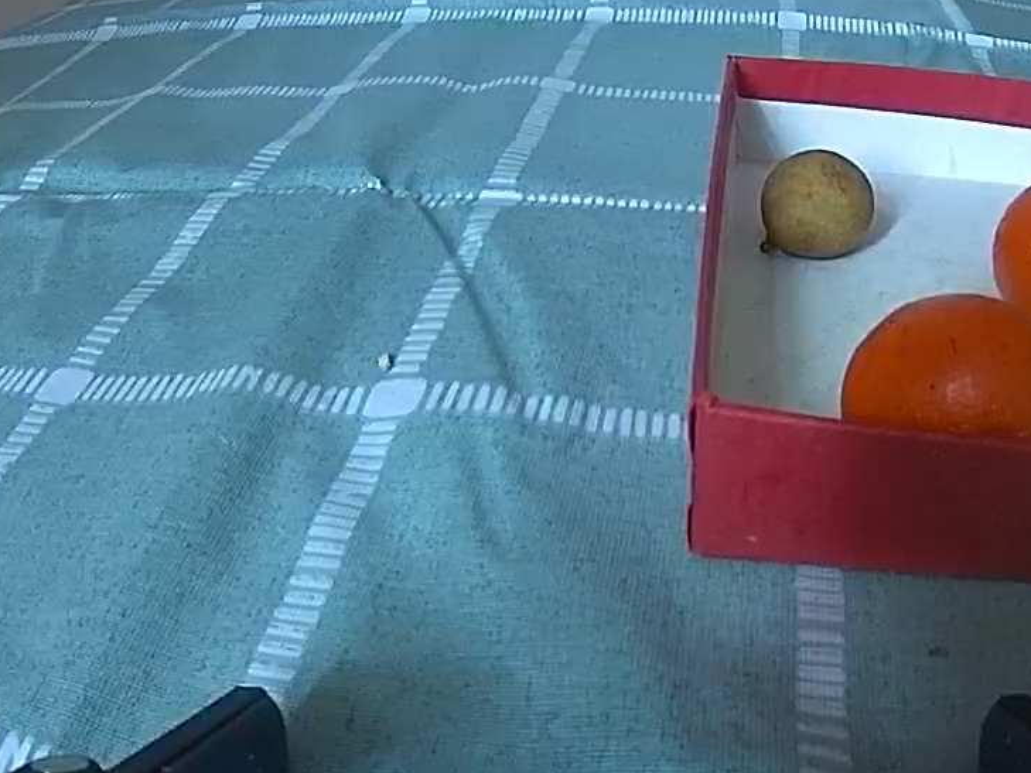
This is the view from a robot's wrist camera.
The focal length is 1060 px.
The width across the small tan round fruit seen at column 816, row 202 works out to 2.9 centimeters.
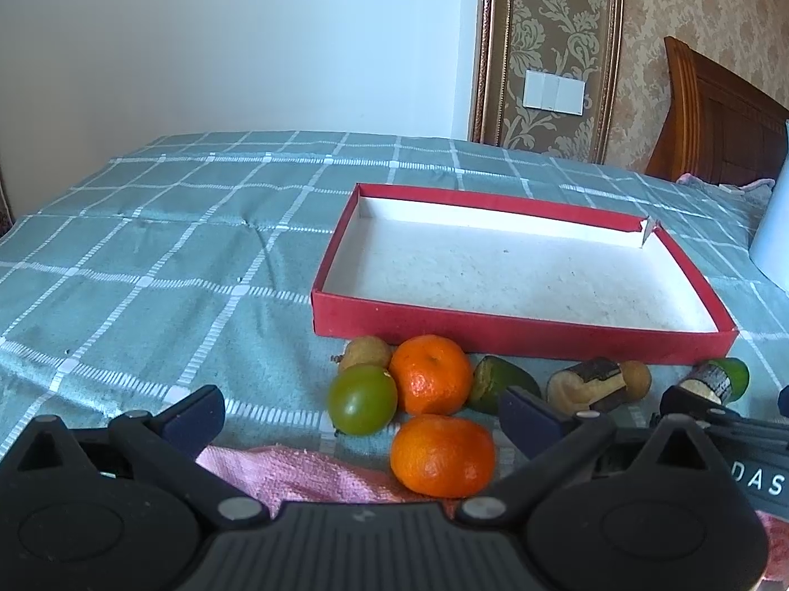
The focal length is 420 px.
The width across the green round fruit seen at column 362, row 398 works out to 3.2 centimeters.
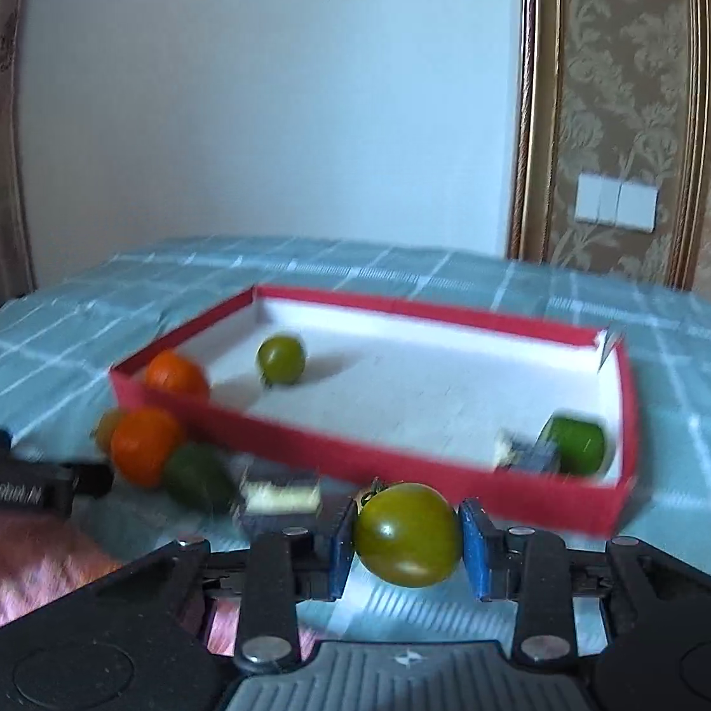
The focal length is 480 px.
The width across the green tomato seen at column 283, row 354 works out to 3.3 centimeters.
